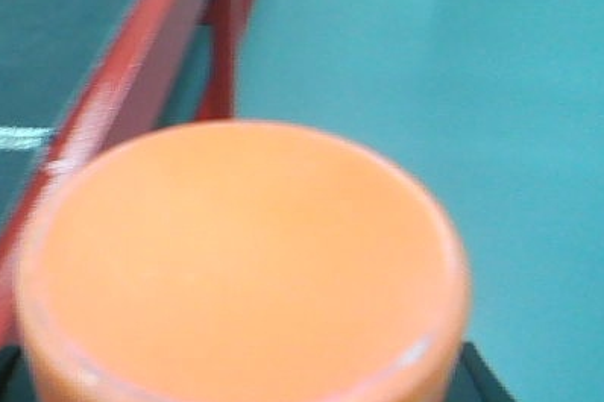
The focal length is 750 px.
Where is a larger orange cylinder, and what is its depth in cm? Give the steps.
Pixel: (240, 288)
Edge pixels: (23, 348), (459, 348)
Apparent span = 459 - 23 = 436 px
Real span ≈ 4.4 cm
Distance from the camera = focal length · real span / apparent span = 750 · 4.4 / 436 = 7.6 cm
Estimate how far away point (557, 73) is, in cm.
203.4
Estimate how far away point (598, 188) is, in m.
1.71
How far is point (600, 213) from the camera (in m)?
1.66
